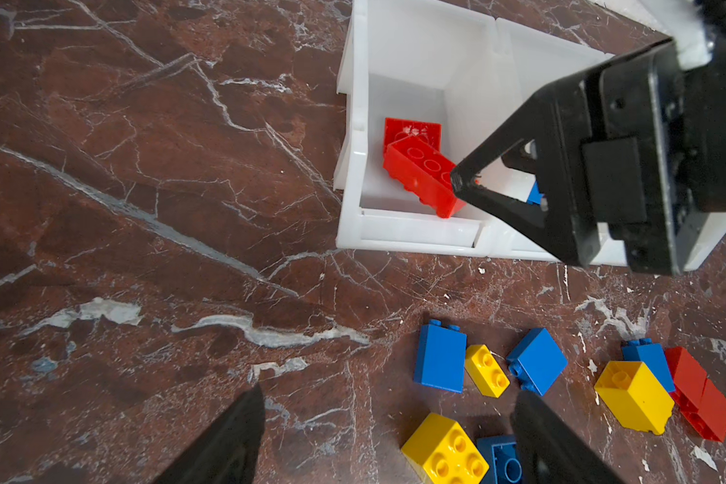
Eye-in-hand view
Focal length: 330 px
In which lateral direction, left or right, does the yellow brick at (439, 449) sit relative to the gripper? I'd say right.
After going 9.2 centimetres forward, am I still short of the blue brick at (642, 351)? Yes.
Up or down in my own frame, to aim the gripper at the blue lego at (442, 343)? To aim directly at the blue lego at (442, 343), the end effector must shift, in its own frame, down.
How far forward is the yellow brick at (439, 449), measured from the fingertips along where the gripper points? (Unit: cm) Around 5.2 centimetres forward.
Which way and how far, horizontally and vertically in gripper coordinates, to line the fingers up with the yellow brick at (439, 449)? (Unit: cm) Go 3.1 centimetres to the right and 10.9 centimetres down.
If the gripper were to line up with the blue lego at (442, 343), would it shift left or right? From what I can see, right.
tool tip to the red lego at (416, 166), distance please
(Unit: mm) Something like 175 millimetres.
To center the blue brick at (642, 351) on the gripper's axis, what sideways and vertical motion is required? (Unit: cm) The in-plane displacement from the gripper axis to the blue brick at (642, 351) amounts to 22.9 centimetres to the right and 13.8 centimetres down.
